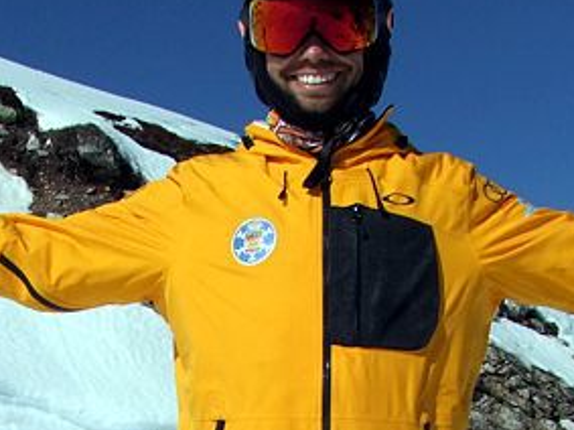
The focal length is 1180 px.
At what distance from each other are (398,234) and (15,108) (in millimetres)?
21363

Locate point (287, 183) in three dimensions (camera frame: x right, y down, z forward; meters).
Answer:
(0.00, -0.09, 3.43)

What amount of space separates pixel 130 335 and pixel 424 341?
46.6 feet

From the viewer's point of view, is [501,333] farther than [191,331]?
Yes

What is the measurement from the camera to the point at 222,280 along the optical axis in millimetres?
3331

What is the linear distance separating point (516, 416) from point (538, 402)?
41.1 inches

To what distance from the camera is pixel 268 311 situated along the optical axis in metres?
3.25

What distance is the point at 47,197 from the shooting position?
2073 cm

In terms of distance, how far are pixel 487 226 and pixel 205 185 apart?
85cm

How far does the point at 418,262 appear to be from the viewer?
3312mm

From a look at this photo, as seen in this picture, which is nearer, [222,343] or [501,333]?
[222,343]

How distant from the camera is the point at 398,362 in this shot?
3217 millimetres

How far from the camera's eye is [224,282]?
3.33m

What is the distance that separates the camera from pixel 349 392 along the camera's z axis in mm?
3167

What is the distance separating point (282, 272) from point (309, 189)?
27 cm

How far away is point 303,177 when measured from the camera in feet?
11.3

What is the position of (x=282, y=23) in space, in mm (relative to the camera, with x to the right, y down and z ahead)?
(-13, -600, 3686)

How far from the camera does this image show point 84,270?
3.49 metres

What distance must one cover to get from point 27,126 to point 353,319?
20.8m

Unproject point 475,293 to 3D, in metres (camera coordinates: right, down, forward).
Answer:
(0.55, 0.23, 3.41)
